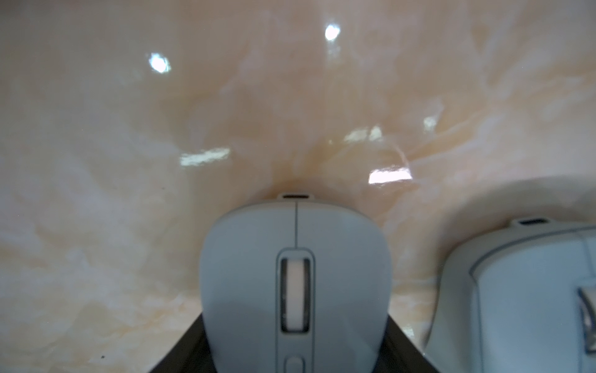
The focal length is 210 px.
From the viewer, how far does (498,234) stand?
0.074 m

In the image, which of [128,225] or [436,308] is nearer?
[128,225]

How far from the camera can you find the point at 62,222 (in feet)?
0.257

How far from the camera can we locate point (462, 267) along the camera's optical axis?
0.242ft

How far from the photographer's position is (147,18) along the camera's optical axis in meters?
0.051

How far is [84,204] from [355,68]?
0.100 m

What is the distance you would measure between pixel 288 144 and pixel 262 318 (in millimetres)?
48

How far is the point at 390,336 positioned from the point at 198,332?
0.058 metres

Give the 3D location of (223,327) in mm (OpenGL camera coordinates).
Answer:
(-21, -39, -61)

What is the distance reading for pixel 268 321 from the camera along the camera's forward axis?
6.0cm

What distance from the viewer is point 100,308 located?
101mm

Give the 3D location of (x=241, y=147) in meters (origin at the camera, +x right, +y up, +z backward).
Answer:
(-0.017, 0.010, -0.065)

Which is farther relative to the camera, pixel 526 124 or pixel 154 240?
pixel 154 240

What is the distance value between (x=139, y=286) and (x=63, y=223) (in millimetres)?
37

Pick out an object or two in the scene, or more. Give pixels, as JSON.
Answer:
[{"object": "light blue oval plastic mouse", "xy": [295, 258]}]

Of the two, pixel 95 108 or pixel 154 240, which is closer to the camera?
pixel 95 108

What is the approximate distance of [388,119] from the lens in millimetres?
61

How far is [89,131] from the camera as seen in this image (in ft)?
0.207
